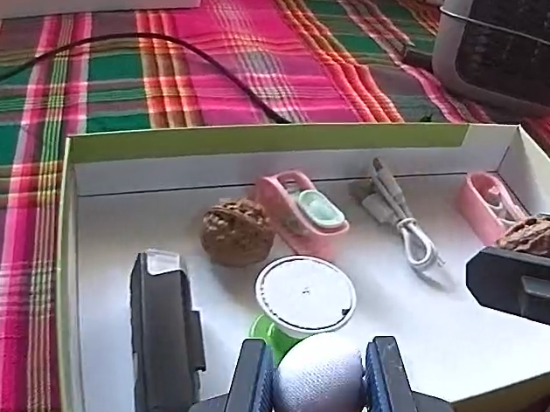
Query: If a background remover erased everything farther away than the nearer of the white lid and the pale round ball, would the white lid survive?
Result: no
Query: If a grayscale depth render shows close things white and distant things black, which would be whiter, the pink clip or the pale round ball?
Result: the pale round ball
